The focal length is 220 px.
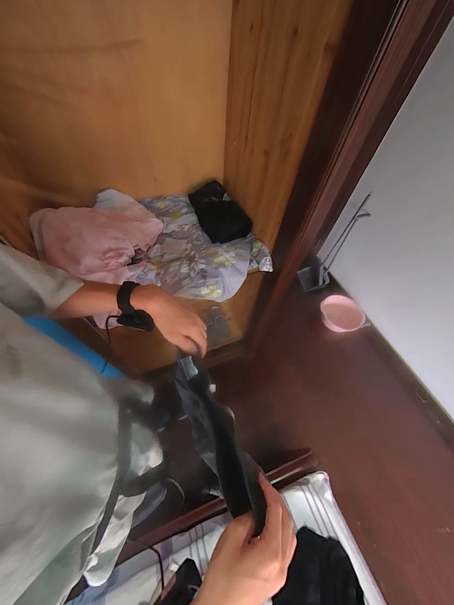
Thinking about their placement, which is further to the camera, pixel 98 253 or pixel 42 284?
pixel 98 253

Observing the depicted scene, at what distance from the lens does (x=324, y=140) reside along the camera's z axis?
612 millimetres

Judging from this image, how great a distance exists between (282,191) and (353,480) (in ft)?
5.13

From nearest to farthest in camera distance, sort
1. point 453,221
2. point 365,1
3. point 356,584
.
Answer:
point 365,1
point 356,584
point 453,221

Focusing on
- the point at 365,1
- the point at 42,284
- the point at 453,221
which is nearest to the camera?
the point at 42,284

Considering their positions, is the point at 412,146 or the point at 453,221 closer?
the point at 412,146

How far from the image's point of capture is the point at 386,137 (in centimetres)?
124.0

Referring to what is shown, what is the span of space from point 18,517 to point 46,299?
0.26 meters

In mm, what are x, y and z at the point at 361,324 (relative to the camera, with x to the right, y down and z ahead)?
(998, 161, 1607)

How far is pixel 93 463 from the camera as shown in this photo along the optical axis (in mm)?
324

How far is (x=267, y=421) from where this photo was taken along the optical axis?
4.839 ft

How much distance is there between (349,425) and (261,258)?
4.162 feet

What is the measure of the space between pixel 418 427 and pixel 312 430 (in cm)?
59.2

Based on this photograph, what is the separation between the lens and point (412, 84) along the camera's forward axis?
3.543 ft

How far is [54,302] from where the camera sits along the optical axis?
0.35 metres

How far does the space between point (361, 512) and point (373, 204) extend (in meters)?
1.75

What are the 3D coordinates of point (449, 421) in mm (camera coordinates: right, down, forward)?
(1294, 690, 1257)

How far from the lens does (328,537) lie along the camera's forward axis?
767 mm

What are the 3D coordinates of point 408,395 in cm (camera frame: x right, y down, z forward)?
(116.3, 59.5, 138.9)

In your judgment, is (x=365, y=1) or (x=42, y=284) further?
(x=365, y=1)

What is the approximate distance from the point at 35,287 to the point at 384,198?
1723 mm

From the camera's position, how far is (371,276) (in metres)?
1.75

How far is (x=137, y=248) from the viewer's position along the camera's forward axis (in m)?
0.88
